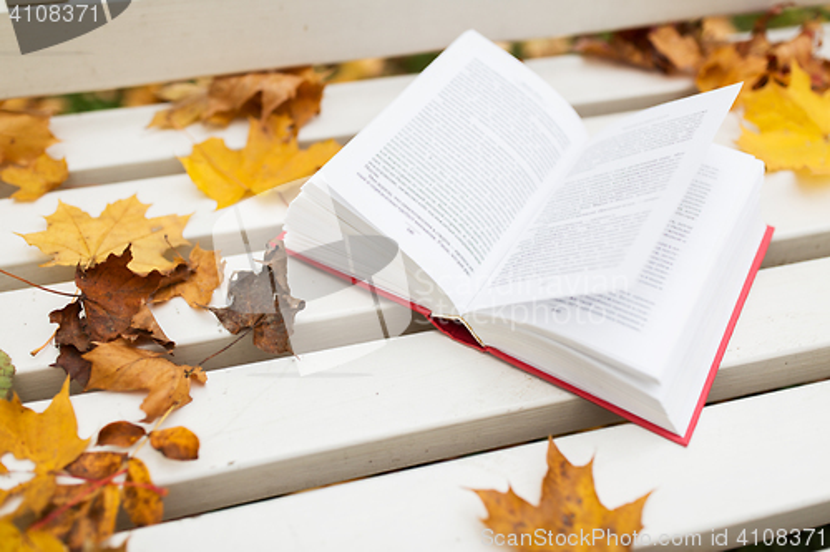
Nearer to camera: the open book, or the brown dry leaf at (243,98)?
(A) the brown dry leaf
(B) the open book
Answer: B
